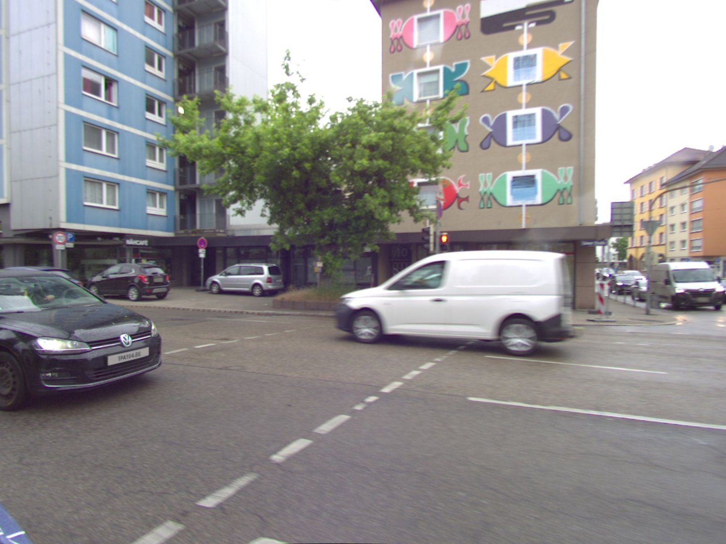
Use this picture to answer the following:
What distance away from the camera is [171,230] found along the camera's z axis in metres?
28.0

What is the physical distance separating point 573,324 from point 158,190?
25.7m

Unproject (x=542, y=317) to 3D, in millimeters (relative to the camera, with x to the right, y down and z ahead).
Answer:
(2903, 723, 7568)

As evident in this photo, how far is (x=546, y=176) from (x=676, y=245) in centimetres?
6694

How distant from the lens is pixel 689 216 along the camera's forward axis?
230 ft

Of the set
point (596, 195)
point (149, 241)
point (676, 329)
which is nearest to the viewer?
point (676, 329)

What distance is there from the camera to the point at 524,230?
792 inches

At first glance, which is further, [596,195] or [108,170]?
[108,170]

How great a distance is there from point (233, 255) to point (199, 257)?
2927 mm

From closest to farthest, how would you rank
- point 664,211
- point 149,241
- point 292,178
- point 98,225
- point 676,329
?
point 676,329
point 292,178
point 98,225
point 149,241
point 664,211

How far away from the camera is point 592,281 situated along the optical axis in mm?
7384

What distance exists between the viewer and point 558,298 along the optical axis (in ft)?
24.6

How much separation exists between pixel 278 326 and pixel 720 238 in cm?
7416

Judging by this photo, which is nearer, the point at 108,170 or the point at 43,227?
the point at 43,227

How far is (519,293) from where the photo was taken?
7734 mm

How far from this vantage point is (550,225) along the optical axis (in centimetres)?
2153

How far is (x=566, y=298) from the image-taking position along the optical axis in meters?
7.48

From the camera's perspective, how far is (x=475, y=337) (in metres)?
7.99

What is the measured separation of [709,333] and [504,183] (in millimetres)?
11640

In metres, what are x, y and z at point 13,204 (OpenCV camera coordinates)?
(-17.90, -3.35, 22.20)

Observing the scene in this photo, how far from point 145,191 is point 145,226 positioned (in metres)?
2.06

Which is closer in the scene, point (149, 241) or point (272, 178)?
point (272, 178)

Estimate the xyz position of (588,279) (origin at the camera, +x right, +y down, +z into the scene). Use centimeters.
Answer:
(357, 12, 741)
